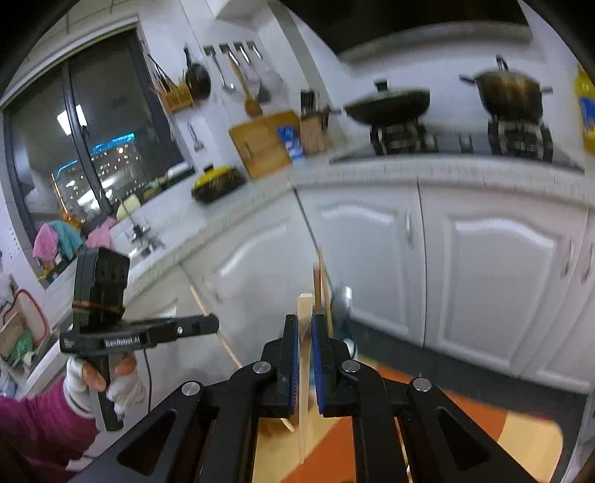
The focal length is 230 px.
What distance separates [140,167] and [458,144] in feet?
4.49

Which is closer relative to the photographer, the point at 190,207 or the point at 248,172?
the point at 248,172

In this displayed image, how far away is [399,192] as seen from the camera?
50.8 centimetres

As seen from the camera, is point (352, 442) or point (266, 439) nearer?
point (352, 442)

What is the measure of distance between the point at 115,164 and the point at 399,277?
143.6 centimetres

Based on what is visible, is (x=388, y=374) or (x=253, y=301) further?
(x=253, y=301)

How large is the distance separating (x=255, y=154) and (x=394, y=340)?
103.4cm

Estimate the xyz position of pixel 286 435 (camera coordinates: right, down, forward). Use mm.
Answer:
(-22, 289, 306)

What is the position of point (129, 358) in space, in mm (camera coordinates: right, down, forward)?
(-177, 99, 175)

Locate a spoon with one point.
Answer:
(344, 297)

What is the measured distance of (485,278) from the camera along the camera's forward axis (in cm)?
44.3

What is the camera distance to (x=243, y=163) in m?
0.92

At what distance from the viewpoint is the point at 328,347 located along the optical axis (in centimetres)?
9.2

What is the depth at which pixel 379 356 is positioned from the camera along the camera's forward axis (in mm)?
873

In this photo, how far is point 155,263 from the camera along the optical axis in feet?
1.68

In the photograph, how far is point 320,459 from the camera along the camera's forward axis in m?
0.25

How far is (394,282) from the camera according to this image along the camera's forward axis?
28.16 inches

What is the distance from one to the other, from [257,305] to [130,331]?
25.56 inches
